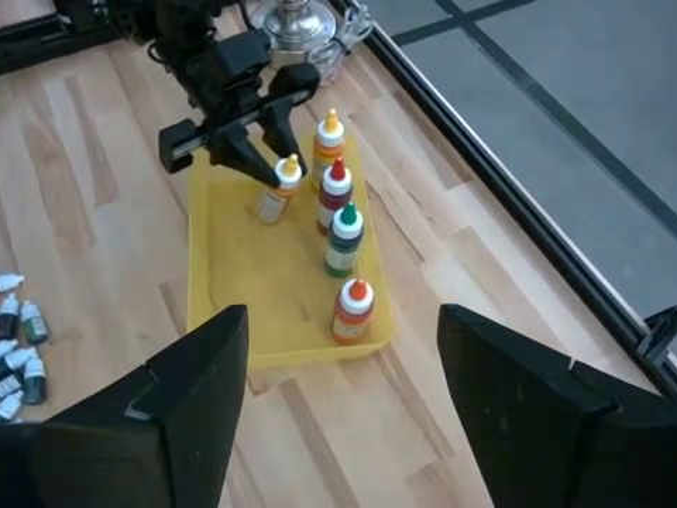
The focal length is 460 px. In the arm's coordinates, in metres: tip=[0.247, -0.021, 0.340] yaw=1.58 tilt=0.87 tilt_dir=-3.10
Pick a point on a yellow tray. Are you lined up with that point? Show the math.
Yellow tray: at (257, 261)
Where the gripper would land if it went straight down: (334, 457)
Gap right in the picture ≈ -0.081 m
Gap up in the picture ≈ 0.200 m
Picture right, in the arm's axes = (cos(yaw), sin(yaw)) = (cos(1.58), sin(1.58)) = (-0.009, 1.000)
Picture up, in the arm's axes = (-sin(yaw), cos(yaw)) = (-1.000, -0.009)
Move = gap right * picture right + gap up * picture up = -0.081 * (-0.009, 1.000) + 0.200 * (-1.000, -0.009) = (-0.199, -0.083) m
Goal = tip + move = (0.247, -0.021) + (-0.199, -0.083) = (0.048, -0.104) m
Distance to move = sqrt((-0.199)^2 + (-0.083)^2) = 0.216 m
Lined up (within 0.02 m)? 0.216 >= 0.02, so no
